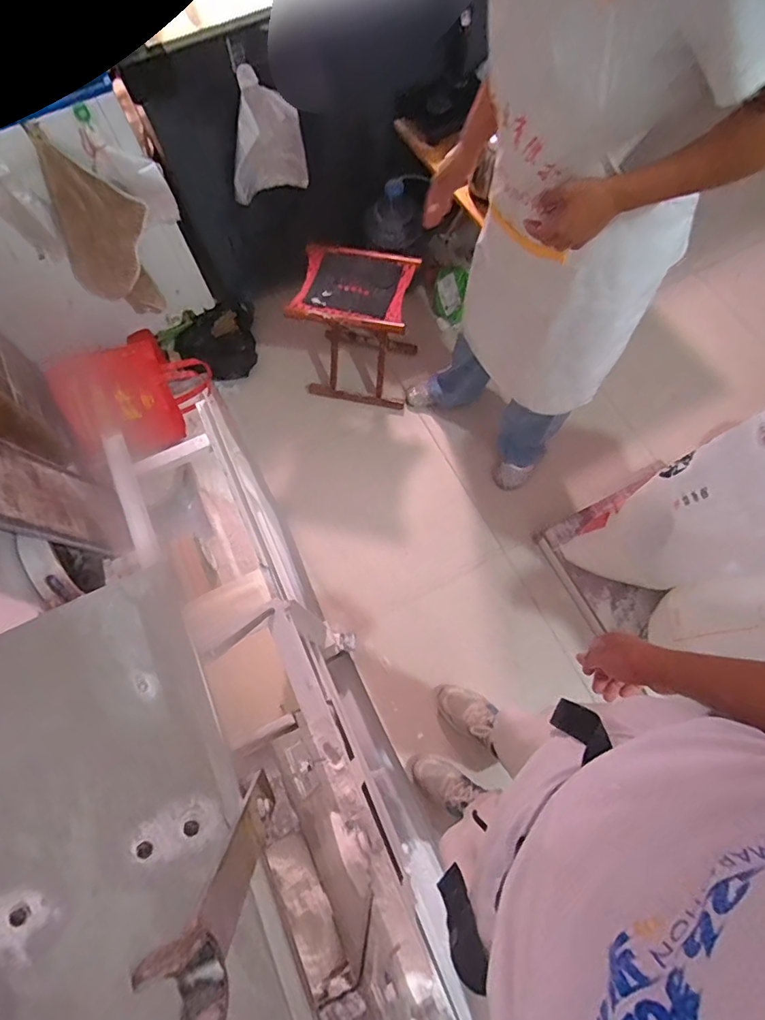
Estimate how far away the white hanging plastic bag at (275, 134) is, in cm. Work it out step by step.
Opposite edges: (246, 63), (246, 206)
Real size ≈ 39.7 cm
Size in the image = 206 - 63 = 143 px
Focal length ≈ 510 px
Distance from the camera = focal length × real size / size in the image = 510 × 39.7 / 143 = 141.6 cm
